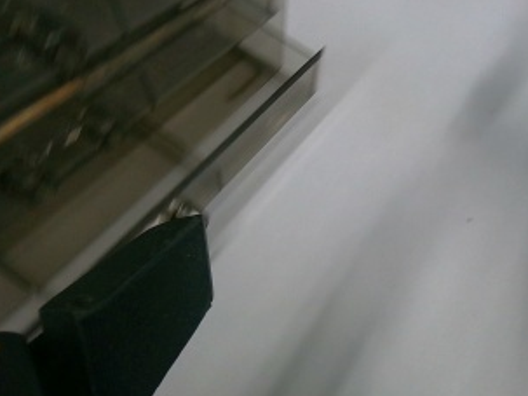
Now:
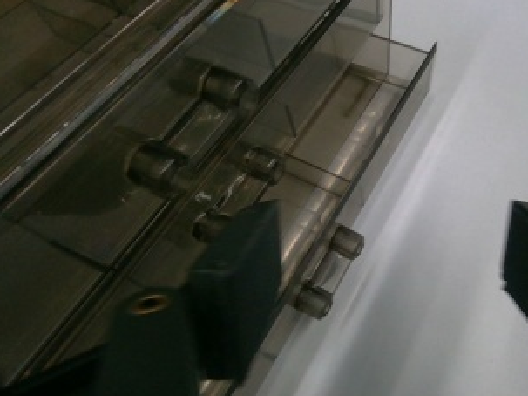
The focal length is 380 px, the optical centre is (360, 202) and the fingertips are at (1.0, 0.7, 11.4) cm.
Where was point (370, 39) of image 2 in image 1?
[260, 29]
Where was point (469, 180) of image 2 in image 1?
[333, 182]
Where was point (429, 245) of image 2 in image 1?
[279, 239]
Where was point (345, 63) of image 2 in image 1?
[229, 46]
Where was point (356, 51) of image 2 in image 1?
[244, 37]
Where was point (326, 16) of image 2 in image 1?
out of view
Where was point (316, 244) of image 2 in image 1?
[155, 213]
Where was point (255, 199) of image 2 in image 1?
[84, 159]
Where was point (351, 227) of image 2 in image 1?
[204, 208]
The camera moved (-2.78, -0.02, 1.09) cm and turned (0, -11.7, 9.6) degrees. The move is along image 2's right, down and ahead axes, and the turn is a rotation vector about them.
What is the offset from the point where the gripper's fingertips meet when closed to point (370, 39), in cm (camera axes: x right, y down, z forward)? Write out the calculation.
In image 1: (260, 29)
Lens distortion: small
Corrected for the turn = (260, 29) rotated by (0, 11.7, -9.6) degrees = (313, 48)
Parallax in x = 313 - 370 = -57 px
Pixels from centre = 313 - 360 = -47 px
Depth = (focal length * move right - pixels from centre * move ahead) / parallax = (380 * (-2.78) - (-47) * 1.09) / (-57) = (-1056.4 - (-51.23)) / (-57) = -1005.17 / (-57) = 17.6 cm
Right of the camera = (x - centre x) * depth / focal length = (370 - 360) * 17.6 / 380 = 0.5 cm
Down from the camera = (y - centre y) * depth / focal length = (39 - 202) * 17.6 / 380 = -7.5 cm
From the fingertips = (right, down, depth) - fingertips = (0.5, -7.5, 17.6) - (1.0, 0.7, 11.4) = (-0.5, -8.2, 6.2) cm
Is that point where the fingertips would close? no
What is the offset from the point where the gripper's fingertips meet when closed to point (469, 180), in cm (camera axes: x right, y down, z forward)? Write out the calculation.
In image 1: (333, 182)
Lens distortion: small
Corrected for the turn = (333, 182) rotated by (0, 11.7, -9.6) degrees = (408, 180)
Parallax in x = 408 - 469 = -61 px
Pixels from centre = 408 - 360 = 48 px
Depth = (focal length * move right - pixels from centre * move ahead) / parallax = (380 * (-2.78) - 48 * 1.09) / (-61) = (-1056.4 - 52.32) / (-61) = -1108.72 / (-61) = 18.2 cm
Right of the camera = (x - centre x) * depth / focal length = (469 - 360) * 18.2 / 380 = 5.2 cm
Down from the camera = (y - centre y) * depth / focal length = (180 - 202) * 18.2 / 380 = -1.1 cm
From the fingertips = (right, down, depth) - fingertips = (5.2, -1.1, 18.2) - (1.0, 0.7, 11.4) = (4.2, -1.8, 6.8) cm
Is that point where the fingertips would close? no
